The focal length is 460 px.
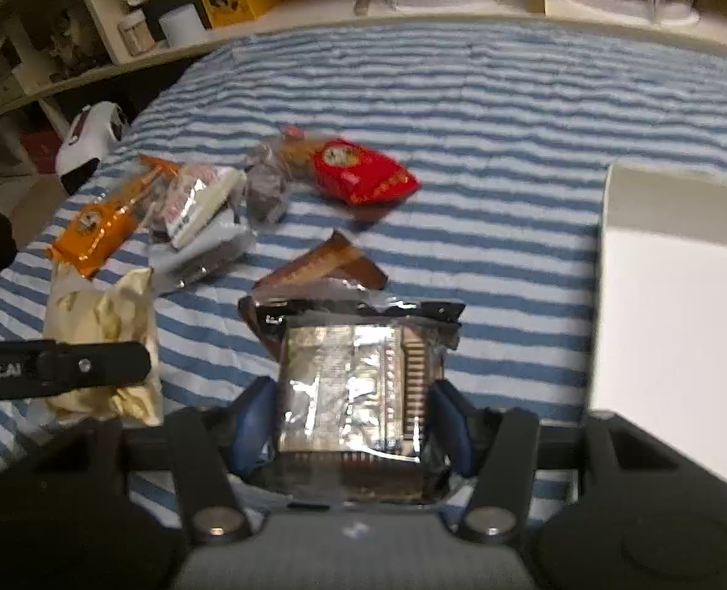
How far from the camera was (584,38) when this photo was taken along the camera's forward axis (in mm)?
403

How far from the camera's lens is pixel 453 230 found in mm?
297

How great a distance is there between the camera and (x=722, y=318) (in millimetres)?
218

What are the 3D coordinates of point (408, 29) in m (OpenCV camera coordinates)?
(0.053, -0.303, 0.464)

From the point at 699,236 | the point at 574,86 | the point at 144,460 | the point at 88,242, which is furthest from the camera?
the point at 574,86

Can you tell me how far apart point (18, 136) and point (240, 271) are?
125.3 cm

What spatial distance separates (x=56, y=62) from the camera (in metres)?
0.862

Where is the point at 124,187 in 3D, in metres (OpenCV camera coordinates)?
(-0.206, -0.092, 0.352)

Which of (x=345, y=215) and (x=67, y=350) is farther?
(x=345, y=215)

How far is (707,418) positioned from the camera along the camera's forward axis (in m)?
0.191

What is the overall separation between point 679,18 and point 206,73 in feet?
1.982

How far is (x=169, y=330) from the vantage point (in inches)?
11.45

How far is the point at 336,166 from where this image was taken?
309mm

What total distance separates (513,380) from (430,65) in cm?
32.0

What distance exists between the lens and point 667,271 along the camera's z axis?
24.6 cm

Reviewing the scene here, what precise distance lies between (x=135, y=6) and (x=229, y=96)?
0.441 meters

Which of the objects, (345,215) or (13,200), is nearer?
(345,215)

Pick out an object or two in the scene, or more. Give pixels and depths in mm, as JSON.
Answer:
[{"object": "flat brown wrapper", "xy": [325, 265], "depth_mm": 292}, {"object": "cream pouch", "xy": [108, 320], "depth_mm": 169}, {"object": "silver label", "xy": [349, 388], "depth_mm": 122}]
